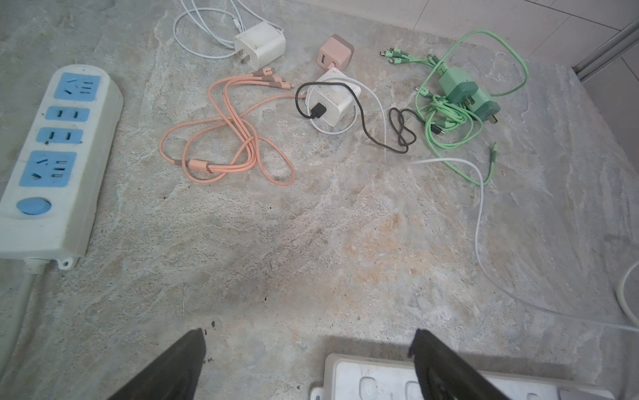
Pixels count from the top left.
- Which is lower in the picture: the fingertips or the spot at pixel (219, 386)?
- the spot at pixel (219, 386)
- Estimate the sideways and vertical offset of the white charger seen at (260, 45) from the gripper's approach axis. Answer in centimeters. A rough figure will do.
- 6 cm left, then 14 cm up
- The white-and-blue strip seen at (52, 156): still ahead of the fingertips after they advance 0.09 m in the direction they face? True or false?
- true
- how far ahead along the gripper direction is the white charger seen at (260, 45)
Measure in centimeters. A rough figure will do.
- ~31 cm
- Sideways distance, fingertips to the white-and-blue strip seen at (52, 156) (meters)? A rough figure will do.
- 0.23 m left
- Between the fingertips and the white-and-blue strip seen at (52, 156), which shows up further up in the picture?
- the white-and-blue strip seen at (52, 156)
